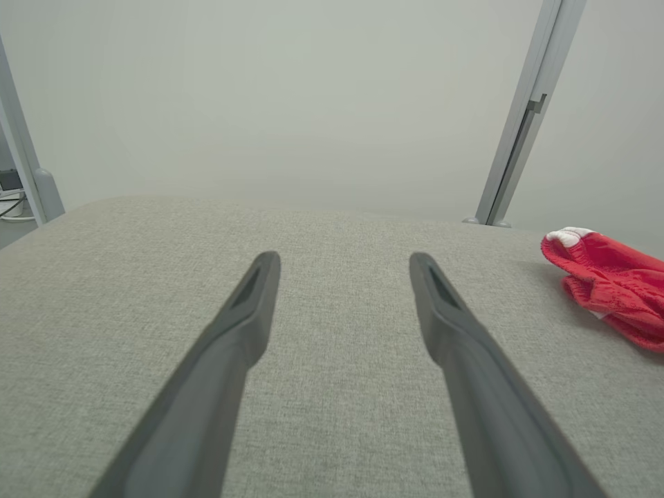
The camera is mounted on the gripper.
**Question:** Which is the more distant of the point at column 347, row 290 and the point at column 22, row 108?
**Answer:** the point at column 22, row 108

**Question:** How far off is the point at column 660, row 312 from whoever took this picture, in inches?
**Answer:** 8.7 inches

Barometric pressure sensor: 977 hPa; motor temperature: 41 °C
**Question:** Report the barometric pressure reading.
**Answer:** 977 hPa

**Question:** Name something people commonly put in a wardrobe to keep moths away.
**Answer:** Cedar blocks

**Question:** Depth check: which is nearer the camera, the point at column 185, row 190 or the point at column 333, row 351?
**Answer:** the point at column 333, row 351

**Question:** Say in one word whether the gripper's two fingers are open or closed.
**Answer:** Open

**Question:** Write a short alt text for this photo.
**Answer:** Robot gripper above a grey surface with crumpled red fabric

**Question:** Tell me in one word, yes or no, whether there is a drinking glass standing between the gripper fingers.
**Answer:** No

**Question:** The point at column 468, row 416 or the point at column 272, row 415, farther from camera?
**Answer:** the point at column 272, row 415

